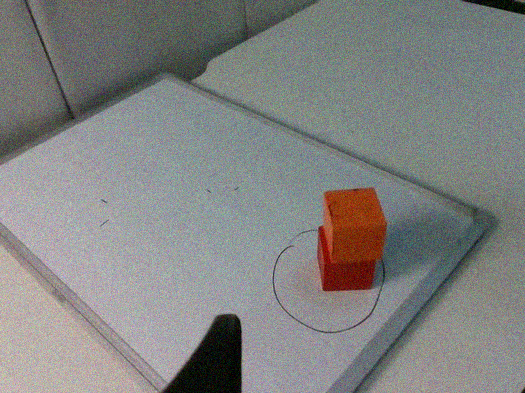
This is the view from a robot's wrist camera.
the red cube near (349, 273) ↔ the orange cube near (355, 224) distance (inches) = 2.7
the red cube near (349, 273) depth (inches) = 19.9
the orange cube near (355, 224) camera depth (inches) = 18.0
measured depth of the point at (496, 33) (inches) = 37.2
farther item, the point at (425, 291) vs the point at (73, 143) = point at (73, 143)
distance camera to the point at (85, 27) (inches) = 30.2
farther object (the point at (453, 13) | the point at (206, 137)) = point at (453, 13)
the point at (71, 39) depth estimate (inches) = 29.9
